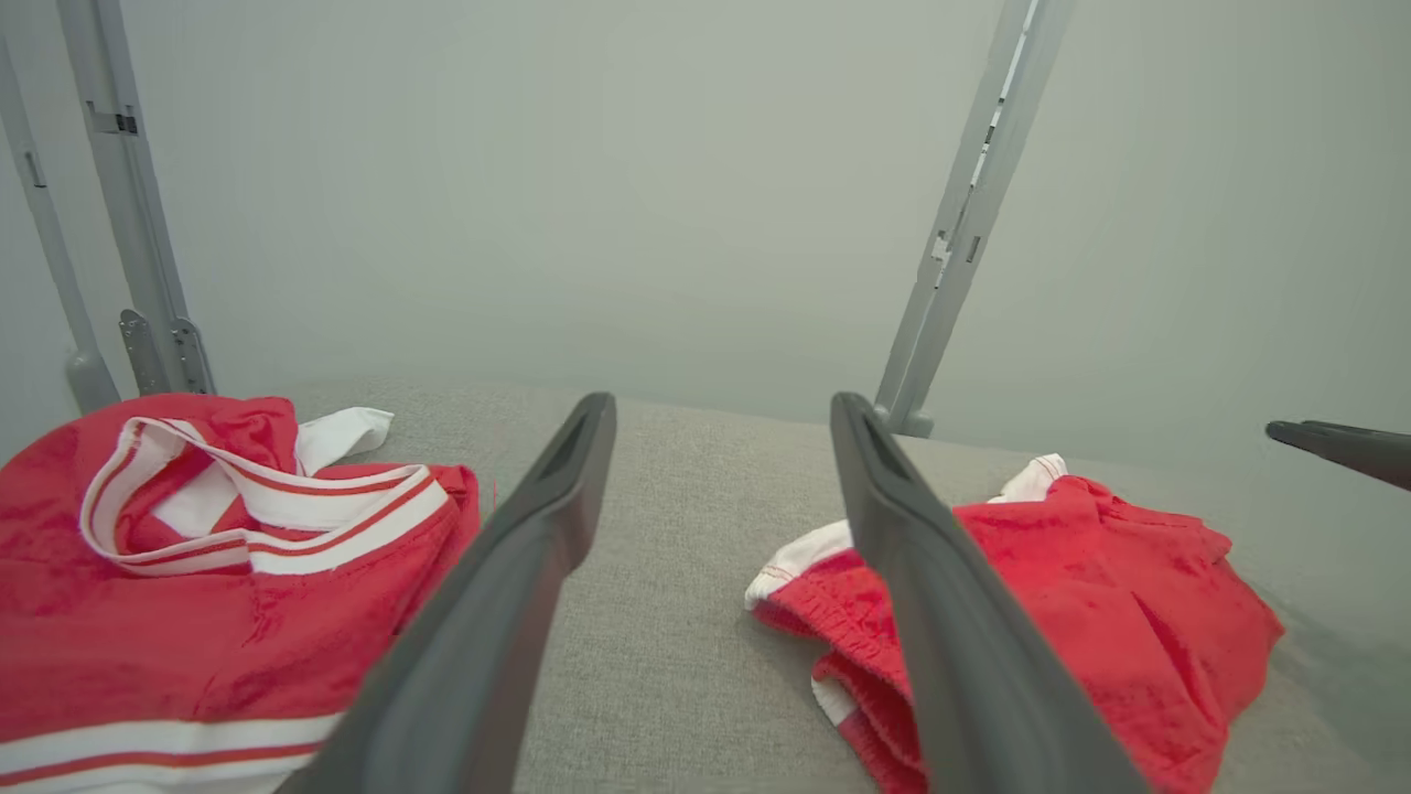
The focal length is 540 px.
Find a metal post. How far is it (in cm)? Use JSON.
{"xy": [1026, 42], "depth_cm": 60.2}
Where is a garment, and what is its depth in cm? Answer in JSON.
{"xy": [217, 580], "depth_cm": 21.2}
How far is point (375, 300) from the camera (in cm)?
71.1
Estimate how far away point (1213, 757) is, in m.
0.19
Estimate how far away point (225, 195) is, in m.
0.65
